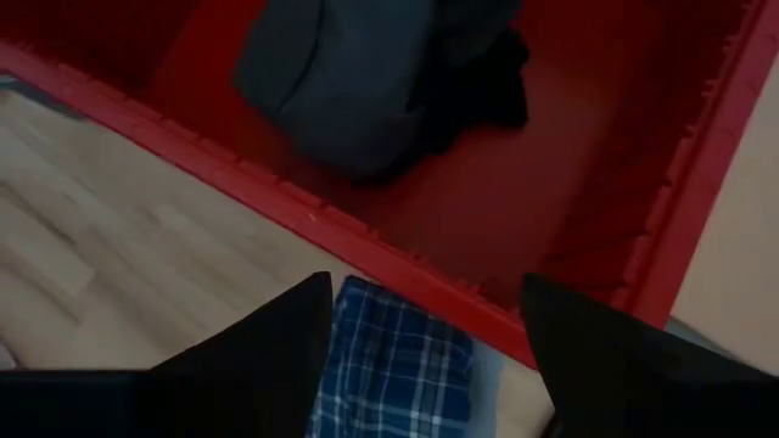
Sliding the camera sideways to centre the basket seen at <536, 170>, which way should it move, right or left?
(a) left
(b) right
(b)
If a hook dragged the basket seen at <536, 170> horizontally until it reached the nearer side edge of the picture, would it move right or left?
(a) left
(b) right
(b)
